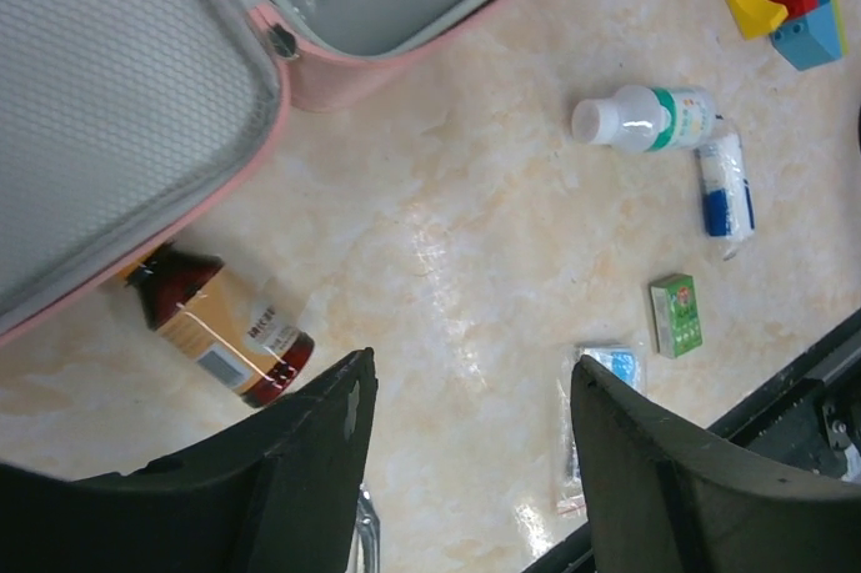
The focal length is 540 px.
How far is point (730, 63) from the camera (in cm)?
44.4
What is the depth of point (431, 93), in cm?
32.4
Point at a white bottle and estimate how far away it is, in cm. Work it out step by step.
Position in the image: (649, 119)
Edge pixels: (642, 151), (644, 88)
Size in pixels = √((644 − 642)² + (151 − 88)²) = 63 px
Actual size ≈ 4.0 cm
Depth = focal length × actual size / size in pixels = 540 × 4.0 / 63 = 34.3 cm
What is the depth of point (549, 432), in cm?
38.6
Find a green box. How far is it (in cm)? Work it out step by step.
Position in the image: (675, 305)
Edge pixels: (671, 276), (682, 355)
Size in pixels = √((682 − 671)² + (355 − 276)²) = 80 px
Actual size ≈ 6.2 cm
Depth = focal length × actual size / size in pixels = 540 × 6.2 / 80 = 41.9 cm
